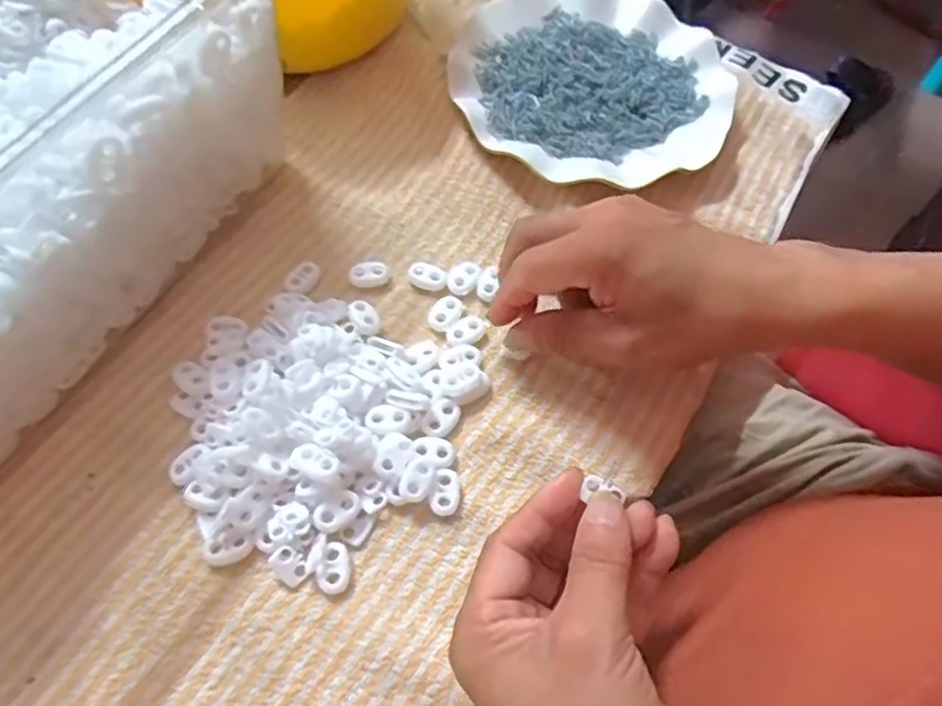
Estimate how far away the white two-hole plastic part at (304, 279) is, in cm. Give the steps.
Edge pixels: (285, 278), (319, 278)
Actual size ≈ 1.9 cm
Size in the image = 319 - 285 = 34 px
Focal length ≈ 660 px
Depth = focal length * actual size / size in the image = 660 * 1.9 / 34 = 36.9 cm
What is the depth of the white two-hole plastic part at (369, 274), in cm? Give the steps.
Edge pixels: (348, 277), (390, 272)
Actual size ≈ 2.4 cm
Size in the image = sqrt((390 - 348)^2 + (277 - 272)^2) = 42 px
Depth = focal length * actual size / size in the image = 660 * 2.4 / 42 = 37.7 cm
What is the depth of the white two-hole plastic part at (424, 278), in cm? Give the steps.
Edge pixels: (407, 276), (447, 276)
Actual size ≈ 2.3 cm
Size in the image = 447 - 407 = 40 px
Depth = focal length * actual size / size in the image = 660 * 2.3 / 40 = 37.9 cm
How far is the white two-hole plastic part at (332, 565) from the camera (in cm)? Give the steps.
Edge pixels: (332, 541), (332, 595)
Actual size ≈ 2.5 cm
Size in the image = 595 - 541 = 54 px
Depth = focal length * actual size / size in the image = 660 * 2.5 / 54 = 30.6 cm
